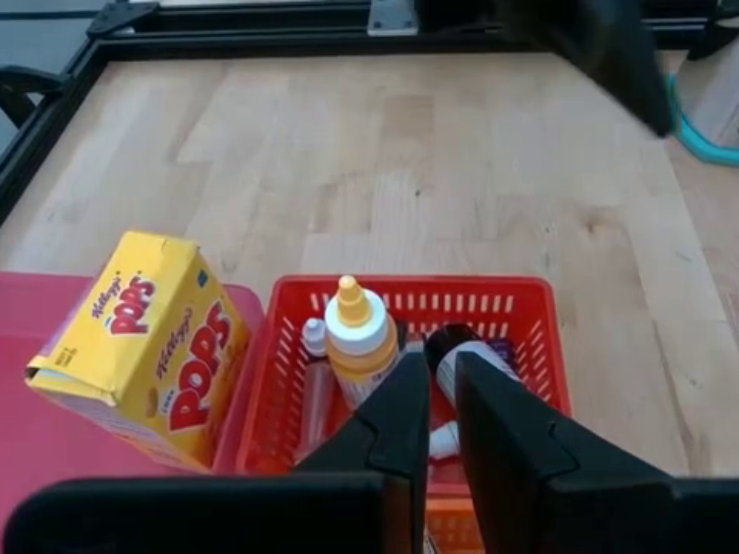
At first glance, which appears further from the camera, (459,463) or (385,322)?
(459,463)

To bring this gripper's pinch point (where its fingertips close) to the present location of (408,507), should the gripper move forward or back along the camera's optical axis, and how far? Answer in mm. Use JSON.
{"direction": "back", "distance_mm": 53}

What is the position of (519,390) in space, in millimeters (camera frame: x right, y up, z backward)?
(26, -19, -84)

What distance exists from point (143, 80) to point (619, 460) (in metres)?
0.562

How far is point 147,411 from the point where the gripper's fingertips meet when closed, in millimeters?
136

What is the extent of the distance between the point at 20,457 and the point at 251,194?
0.753 ft

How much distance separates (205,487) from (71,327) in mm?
184

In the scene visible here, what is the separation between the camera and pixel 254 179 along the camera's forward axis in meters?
0.413

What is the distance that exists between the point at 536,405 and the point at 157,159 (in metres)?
0.435

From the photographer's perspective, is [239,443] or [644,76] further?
[239,443]

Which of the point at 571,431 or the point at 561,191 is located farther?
the point at 561,191

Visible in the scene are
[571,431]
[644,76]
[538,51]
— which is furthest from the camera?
[538,51]

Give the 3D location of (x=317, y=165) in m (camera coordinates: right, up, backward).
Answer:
(-0.042, 0.092, -0.416)

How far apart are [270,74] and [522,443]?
1.632 ft

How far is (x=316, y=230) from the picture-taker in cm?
37.6

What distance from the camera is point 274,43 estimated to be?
19.71 inches

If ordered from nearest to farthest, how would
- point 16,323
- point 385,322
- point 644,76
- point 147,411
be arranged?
point 644,76
point 147,411
point 385,322
point 16,323

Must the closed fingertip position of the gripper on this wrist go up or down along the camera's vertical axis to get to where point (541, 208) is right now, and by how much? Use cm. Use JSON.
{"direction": "up", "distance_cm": 7.1}

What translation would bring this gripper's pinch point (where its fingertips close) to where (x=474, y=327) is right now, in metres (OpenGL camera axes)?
(0.048, -0.009, -0.184)

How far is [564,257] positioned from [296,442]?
0.214 m

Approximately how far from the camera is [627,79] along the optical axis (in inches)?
5.94

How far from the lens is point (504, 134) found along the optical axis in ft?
1.365

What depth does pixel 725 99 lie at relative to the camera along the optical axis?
355 mm

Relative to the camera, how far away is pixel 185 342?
213 mm

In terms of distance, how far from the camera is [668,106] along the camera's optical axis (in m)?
0.148

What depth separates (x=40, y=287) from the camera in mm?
288

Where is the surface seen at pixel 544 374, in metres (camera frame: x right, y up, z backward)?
(0.089, -0.050, -0.249)
